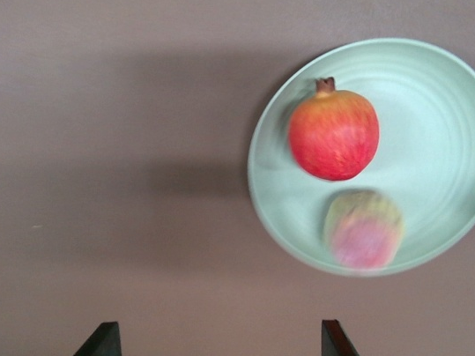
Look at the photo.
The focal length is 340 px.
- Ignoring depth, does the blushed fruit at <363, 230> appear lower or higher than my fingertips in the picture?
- higher
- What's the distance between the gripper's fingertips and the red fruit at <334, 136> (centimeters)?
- 17.2 centimeters
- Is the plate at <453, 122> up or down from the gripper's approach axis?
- up
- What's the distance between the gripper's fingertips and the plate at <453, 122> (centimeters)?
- 27.7 centimeters
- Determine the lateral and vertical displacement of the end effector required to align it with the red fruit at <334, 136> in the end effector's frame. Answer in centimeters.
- 8.3 centimeters to the right and 9.9 centimeters up
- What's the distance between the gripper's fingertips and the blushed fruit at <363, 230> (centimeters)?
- 18.1 centimeters
